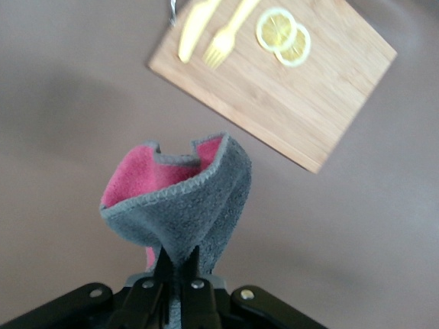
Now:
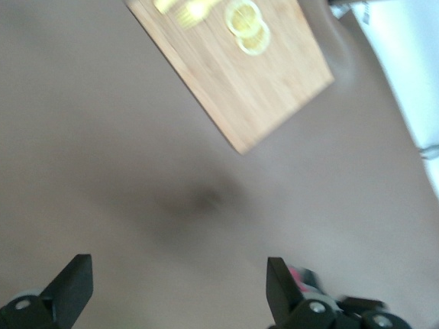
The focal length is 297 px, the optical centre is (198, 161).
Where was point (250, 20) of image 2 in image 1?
[284, 29]
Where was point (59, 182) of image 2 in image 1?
[138, 268]
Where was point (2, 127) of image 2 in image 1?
[67, 235]
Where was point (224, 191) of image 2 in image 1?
[310, 216]
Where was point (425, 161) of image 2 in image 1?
out of view
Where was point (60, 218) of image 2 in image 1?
hidden
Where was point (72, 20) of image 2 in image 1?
[99, 106]
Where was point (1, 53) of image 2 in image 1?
[43, 165]
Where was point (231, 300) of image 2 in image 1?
[351, 324]
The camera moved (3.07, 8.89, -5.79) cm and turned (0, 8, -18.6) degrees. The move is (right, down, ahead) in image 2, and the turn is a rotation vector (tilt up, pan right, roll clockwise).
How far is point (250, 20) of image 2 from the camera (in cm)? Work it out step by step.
Same point in image 1: (284, 29)
Lens distortion: small
Without the rotation = (284, 29) rotated by (0, -8, 18.6) degrees = (277, 61)
Disparity in y = 61 - 20 = 41 px
Pixels from centre = 61 - 161 = -100 px
Depth = (focal length · move down - pixels from centre · move ahead) / disparity = (297 · 8.89 - (-100) · (-5.79)) / 41 = (2640.33 - 579) / 41 = 2061.33 / 41 = 50.3 cm
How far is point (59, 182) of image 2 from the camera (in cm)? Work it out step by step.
Same point in image 1: (138, 268)
Lens distortion: small
Without the rotation = (138, 268) rotated by (0, -8, 18.6) degrees = (61, 240)
Disparity in y = 240 - 182 = 58 px
Pixels from centre = 240 - 161 = 79 px
Depth = (focal length · move down - pixels from centre · move ahead) / disparity = (297 · 8.89 - 79 · (-5.79)) / 58 = (2640.33 - (-457.41)) / 58 = 3097.74 / 58 = 53.4 cm
